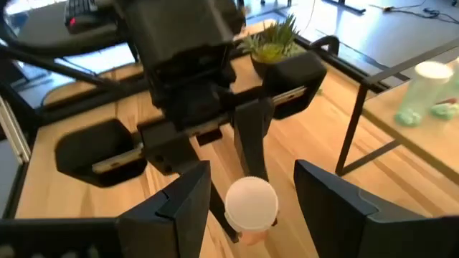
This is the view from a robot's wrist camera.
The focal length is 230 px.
How far ahead of your fingertips is the bottle @ 434,72, counting only the way the gripper faces? (Unit: cm)
11.3
The white cap @ 251,199: offset from the fingertips, in the hand frame? (Unit: cm) Use signs: + is left and up and forward.
[+0.2, -1.9, +0.2]
Please report the left/right offset of the bottle @ 434,72 from the gripper. (Unit: cm) Count left as positive.
-16.6
